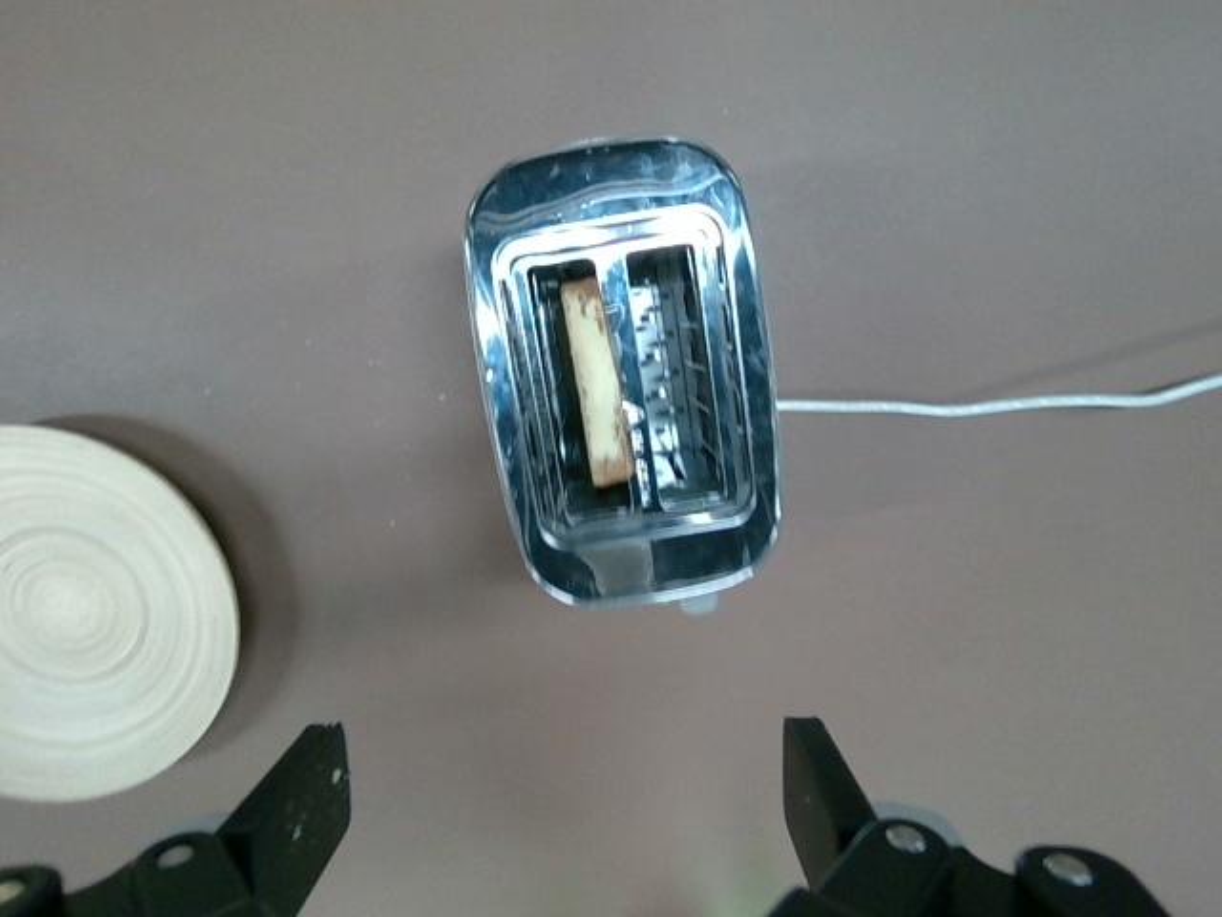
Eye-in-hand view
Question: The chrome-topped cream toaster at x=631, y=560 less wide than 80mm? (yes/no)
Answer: no

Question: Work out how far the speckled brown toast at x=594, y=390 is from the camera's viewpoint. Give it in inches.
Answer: 14.6in

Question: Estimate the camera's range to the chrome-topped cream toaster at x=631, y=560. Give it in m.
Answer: 0.410m

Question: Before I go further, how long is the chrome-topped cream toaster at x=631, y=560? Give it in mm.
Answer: 246mm

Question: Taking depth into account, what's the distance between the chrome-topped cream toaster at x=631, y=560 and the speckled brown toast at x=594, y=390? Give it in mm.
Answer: 100mm

